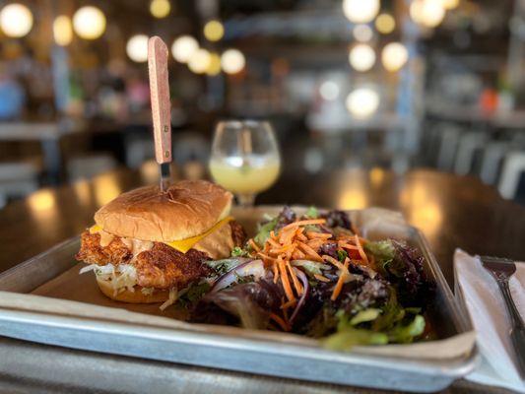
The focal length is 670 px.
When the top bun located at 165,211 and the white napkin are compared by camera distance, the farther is the top bun.
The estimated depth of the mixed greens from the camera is 48 centimeters.
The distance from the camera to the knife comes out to 52 centimeters.
